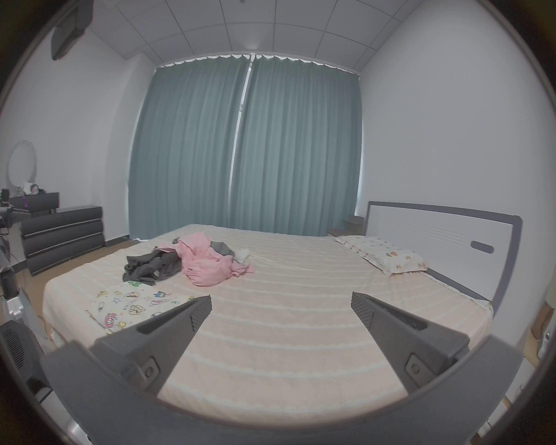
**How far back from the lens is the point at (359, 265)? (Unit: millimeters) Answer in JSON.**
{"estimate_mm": 848}

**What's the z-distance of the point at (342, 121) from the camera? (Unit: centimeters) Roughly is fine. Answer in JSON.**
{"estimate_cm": 169}

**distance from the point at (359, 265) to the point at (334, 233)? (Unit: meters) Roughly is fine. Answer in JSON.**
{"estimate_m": 1.05}

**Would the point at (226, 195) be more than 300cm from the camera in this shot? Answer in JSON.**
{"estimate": false}

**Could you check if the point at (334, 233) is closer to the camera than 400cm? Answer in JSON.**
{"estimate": true}

